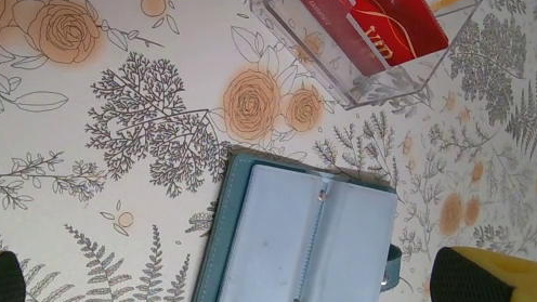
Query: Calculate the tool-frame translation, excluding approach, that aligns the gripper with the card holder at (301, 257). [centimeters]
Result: Move 4.8 centimetres to the right and 11.7 centimetres down.
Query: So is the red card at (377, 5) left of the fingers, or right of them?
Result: Right, that's it.
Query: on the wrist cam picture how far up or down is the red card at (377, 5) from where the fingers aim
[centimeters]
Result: Jog 2.5 centimetres up.
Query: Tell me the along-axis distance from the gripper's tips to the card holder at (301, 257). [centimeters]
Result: I'd say 12.2 centimetres.
